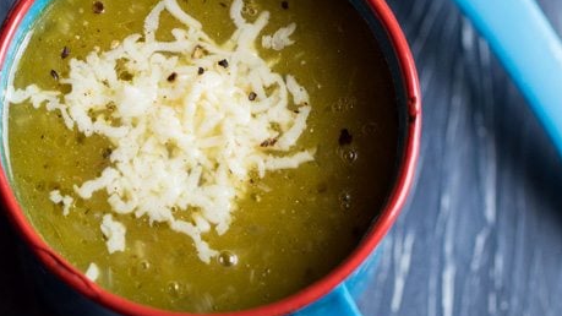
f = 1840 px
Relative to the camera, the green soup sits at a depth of 36.8 cm.
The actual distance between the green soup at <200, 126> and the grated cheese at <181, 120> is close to 0.4 cm.
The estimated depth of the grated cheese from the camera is 36.7 cm.
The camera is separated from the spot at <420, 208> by 41.3 cm.
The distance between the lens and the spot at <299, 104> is 37.2 cm.
